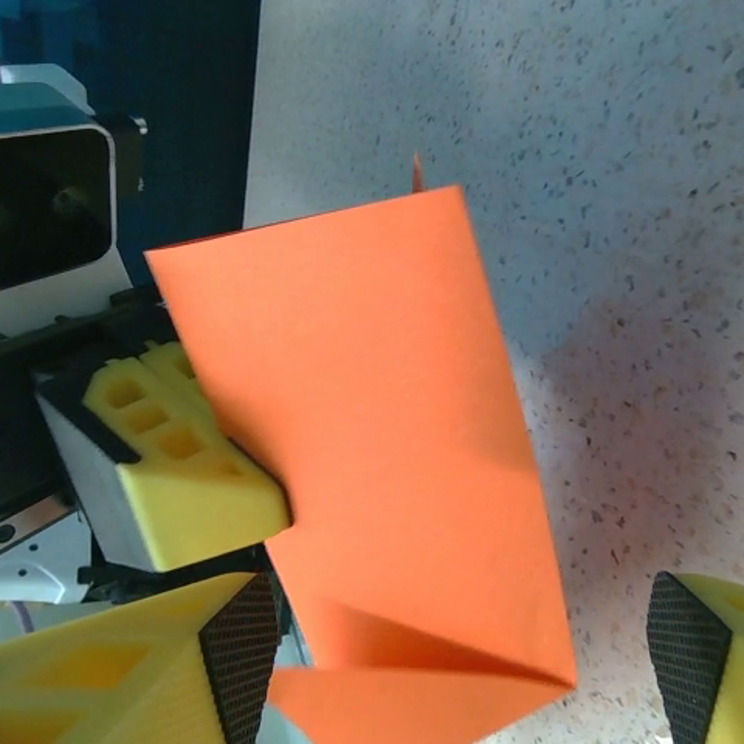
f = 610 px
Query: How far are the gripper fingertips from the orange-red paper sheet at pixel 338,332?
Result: The orange-red paper sheet at pixel 338,332 is 5.4 centimeters away.
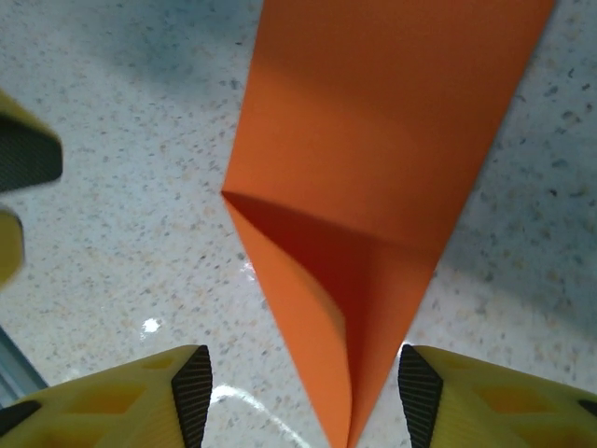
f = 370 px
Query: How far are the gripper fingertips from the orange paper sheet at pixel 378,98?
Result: The orange paper sheet at pixel 378,98 is 9.0 centimeters away.
